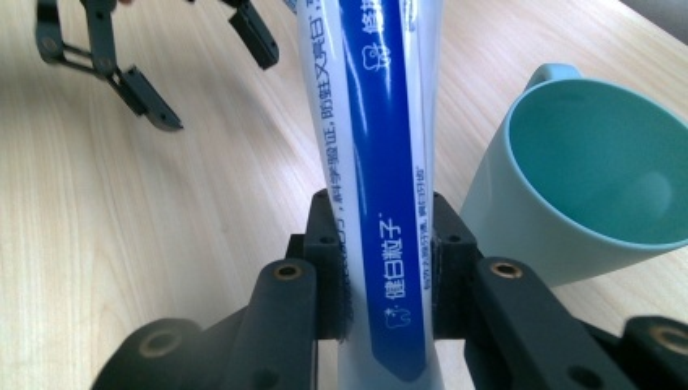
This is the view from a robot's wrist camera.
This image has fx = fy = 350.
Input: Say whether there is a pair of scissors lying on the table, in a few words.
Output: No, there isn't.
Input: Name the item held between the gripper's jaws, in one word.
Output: Tube
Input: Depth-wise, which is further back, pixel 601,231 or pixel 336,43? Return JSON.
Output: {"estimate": "pixel 601,231"}
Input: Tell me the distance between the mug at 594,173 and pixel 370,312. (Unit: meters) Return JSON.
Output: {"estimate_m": 0.185}
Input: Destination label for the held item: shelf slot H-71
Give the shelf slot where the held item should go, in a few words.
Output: Shelf slot H-71
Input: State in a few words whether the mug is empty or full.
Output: It looks empty.
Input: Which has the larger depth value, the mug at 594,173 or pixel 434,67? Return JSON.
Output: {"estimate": "mug at 594,173"}
